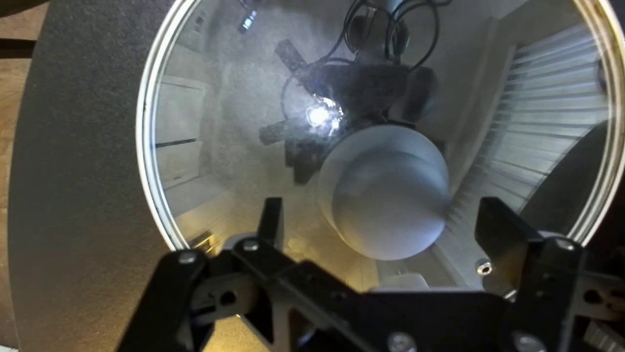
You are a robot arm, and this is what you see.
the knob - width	58 mm
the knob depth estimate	145 mm
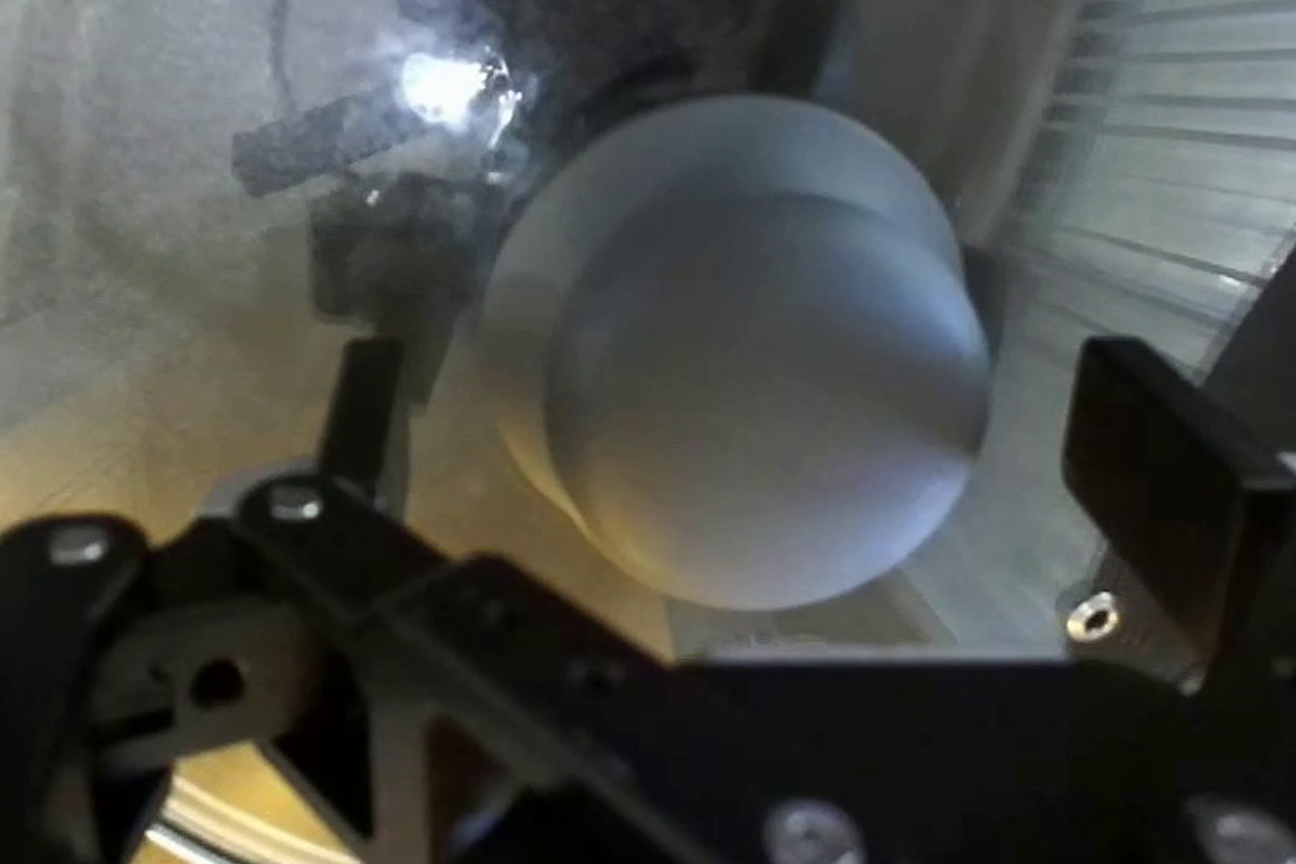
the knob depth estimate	131 mm
